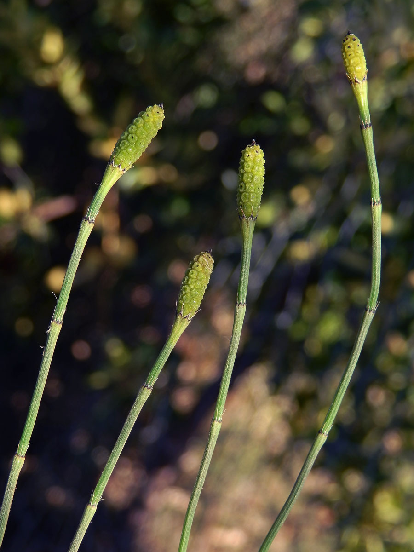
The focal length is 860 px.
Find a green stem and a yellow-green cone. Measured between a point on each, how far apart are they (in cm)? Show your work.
Green stem: at (361, 331), depth ≈ 20.3 cm
Yellow-green cone: at (356, 72), depth ≈ 20.9 cm
Gap in the image plane ≈ 6.3 cm
Depth gap = 20.9 − 20.3 = 0.6 cm
Distance = √(gap in the image plane² + depth gap²) = √(6.3² + 0.6²) = 6.3 cm
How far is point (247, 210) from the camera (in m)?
0.199
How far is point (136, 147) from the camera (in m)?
0.194
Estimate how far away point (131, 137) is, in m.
0.193
